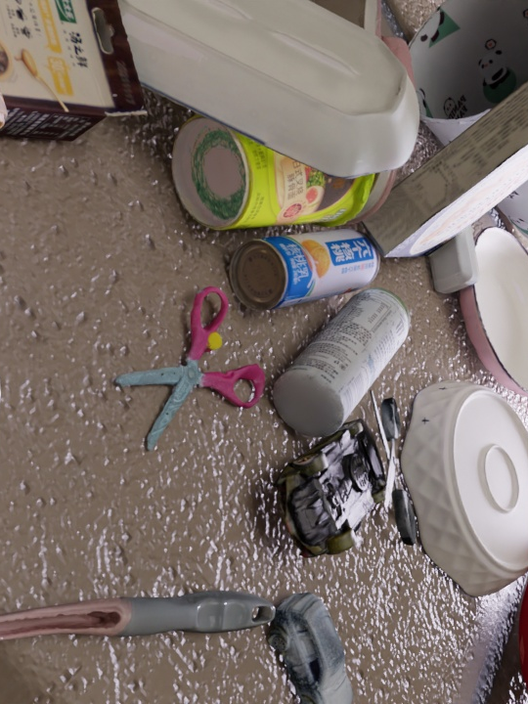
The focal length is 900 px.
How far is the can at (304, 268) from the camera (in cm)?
70.1
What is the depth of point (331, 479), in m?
0.643
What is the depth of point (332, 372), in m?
0.675
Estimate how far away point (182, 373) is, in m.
0.596
